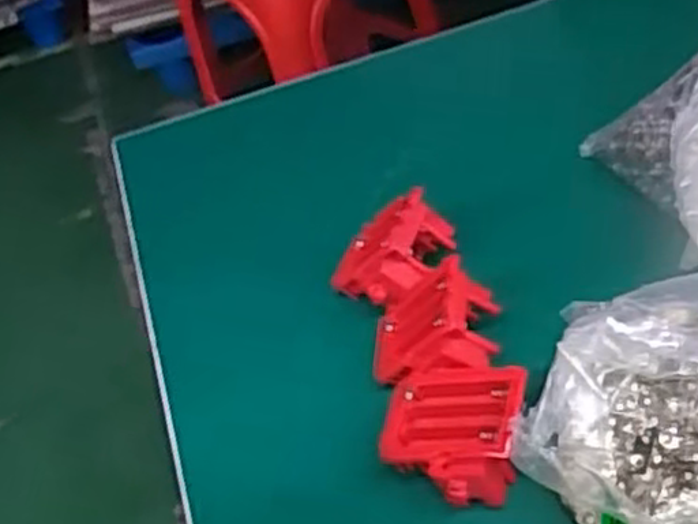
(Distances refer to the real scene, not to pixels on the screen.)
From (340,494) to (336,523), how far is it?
0.014 meters

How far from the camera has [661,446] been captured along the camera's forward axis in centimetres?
40.5

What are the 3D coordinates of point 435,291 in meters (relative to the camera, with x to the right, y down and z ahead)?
(0.047, 0.015, 0.480)

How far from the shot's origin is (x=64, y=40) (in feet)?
7.558

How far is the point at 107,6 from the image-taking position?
197.6cm

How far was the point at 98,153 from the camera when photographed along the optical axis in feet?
6.551

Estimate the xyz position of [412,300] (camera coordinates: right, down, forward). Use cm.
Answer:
(3.7, 2.1, 49.9)

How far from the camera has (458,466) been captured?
0.412m

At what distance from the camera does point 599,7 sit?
70.9 centimetres

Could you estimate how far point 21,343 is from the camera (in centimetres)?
196.5

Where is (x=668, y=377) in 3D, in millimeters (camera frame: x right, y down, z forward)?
(151, 54, 419)

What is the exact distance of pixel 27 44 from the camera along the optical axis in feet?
7.669

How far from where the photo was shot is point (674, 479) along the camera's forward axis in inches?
15.38
